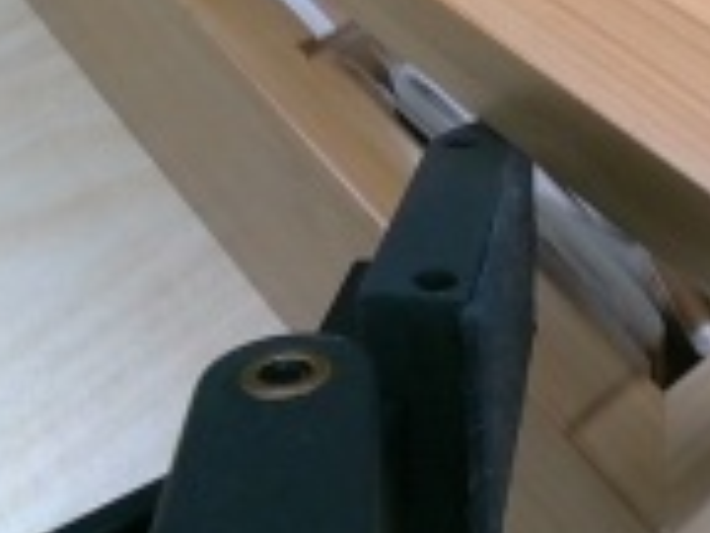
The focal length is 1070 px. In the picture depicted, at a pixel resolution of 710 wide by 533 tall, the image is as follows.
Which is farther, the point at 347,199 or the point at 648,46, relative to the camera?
the point at 347,199

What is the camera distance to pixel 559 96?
0.083m

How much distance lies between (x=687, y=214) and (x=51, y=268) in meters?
0.167

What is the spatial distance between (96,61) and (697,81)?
6.76 inches

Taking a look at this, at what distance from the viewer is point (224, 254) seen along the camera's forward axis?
0.729ft

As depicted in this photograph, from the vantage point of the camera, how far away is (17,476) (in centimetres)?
20.2

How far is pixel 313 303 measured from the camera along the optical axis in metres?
0.184

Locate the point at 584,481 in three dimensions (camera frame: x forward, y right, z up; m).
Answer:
(0.122, 0.026, -0.024)

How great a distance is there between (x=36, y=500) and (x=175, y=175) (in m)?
0.063

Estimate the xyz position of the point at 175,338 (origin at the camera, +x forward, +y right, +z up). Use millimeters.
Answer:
(213, -31, -12)

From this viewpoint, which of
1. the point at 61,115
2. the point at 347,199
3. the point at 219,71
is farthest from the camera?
the point at 61,115

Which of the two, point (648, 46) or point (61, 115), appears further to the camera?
point (61, 115)

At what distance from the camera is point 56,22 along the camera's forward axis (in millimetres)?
244

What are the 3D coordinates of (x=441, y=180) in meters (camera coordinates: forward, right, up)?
(0.089, 0.007, 0.007)

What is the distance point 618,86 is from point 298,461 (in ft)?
0.120

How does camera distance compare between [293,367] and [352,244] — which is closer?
[293,367]

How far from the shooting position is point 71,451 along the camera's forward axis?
0.667 feet

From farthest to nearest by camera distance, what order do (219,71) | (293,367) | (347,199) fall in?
(219,71) → (347,199) → (293,367)

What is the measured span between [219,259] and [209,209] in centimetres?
1.1

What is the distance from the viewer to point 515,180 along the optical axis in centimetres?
9.0

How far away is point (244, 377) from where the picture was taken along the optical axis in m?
0.075

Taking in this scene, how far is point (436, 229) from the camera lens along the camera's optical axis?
0.271 ft
